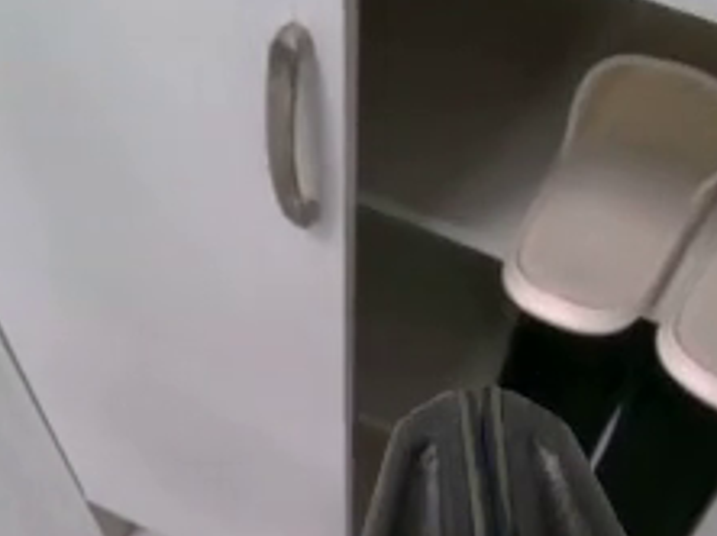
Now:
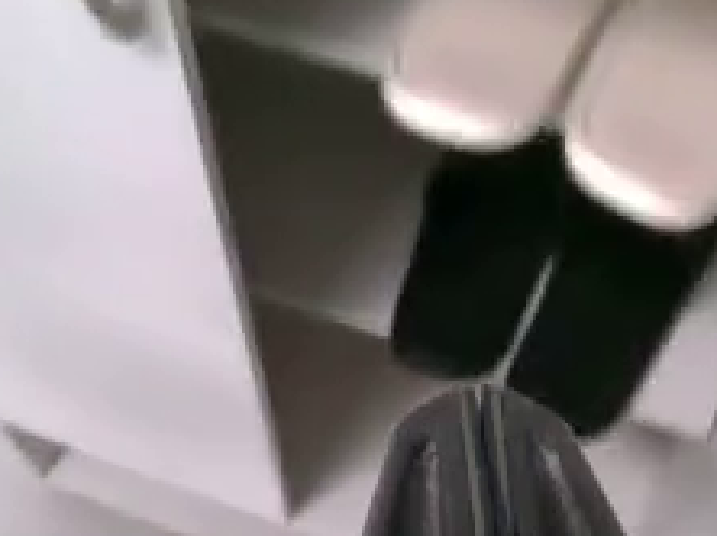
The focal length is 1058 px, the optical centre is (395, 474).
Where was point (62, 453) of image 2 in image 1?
[134, 532]
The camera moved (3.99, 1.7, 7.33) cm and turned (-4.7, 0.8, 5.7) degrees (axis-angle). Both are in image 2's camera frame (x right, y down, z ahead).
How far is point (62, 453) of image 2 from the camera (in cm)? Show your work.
Match in image 1: (134, 532)
Lens distortion: small
Corrected for the turn = (134, 532) rotated by (4.7, -0.8, -5.7) degrees = (122, 472)
Parallax in x = 122 - 62 = 60 px
Pixels from centre = 122 - 395 = -273 px
Depth = (focal length × move right - pixels from centre × move ahead) / parallax = (1058 × 3.99 - (-273) × 7.33) / 60 = (4221.42 - (-2001.09)) / 60 = 6222.51 / 60 = 103.7 cm
